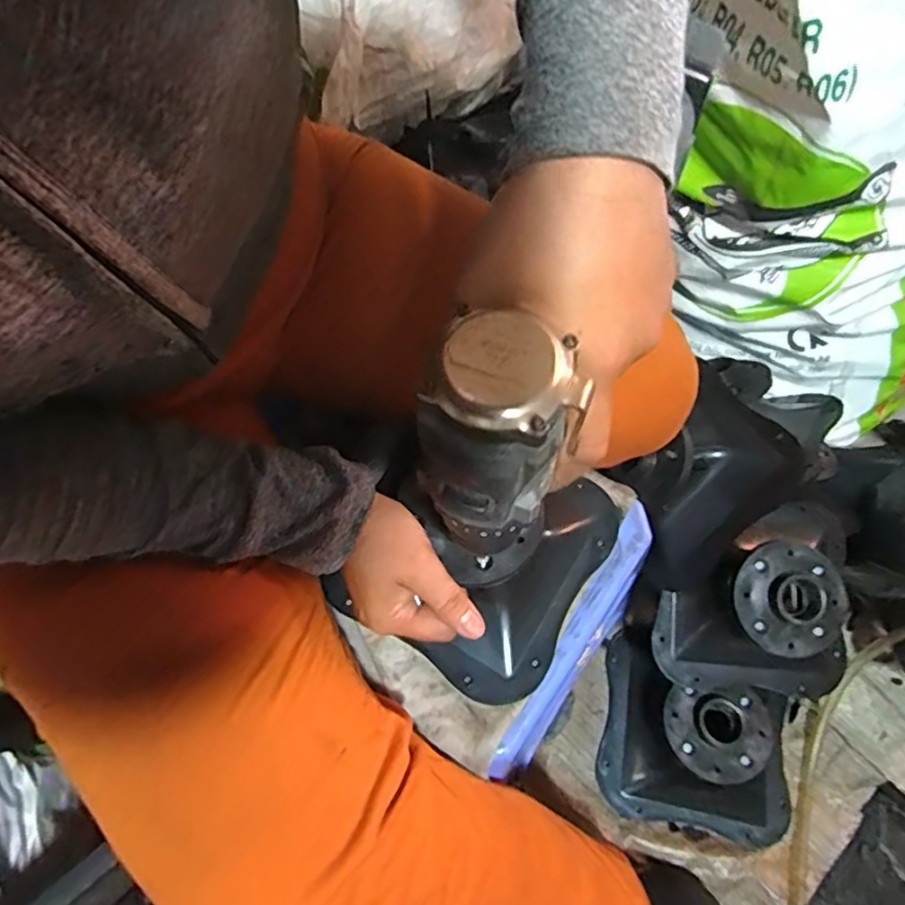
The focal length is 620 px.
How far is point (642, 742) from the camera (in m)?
0.559
